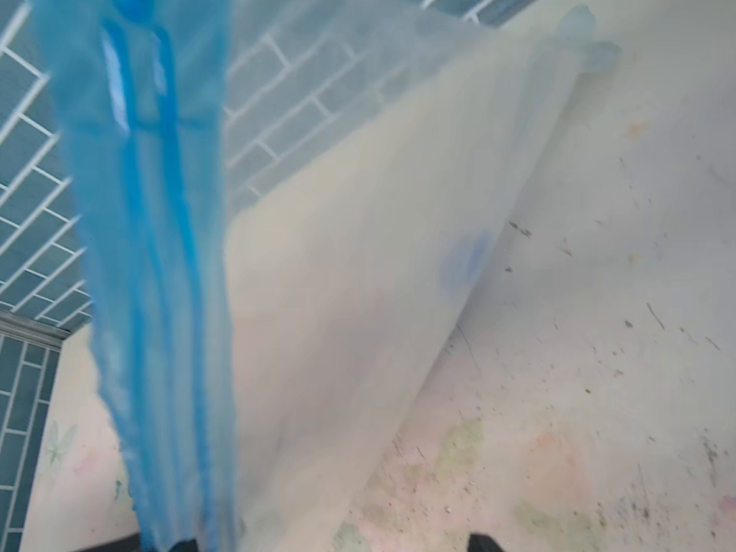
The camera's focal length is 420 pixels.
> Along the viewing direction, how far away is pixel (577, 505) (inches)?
Approx. 10.5 inches
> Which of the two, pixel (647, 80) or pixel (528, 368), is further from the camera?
Pixel (647, 80)
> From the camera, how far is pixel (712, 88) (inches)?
Approx. 13.5 inches
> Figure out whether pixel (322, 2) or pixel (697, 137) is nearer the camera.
Pixel (697, 137)
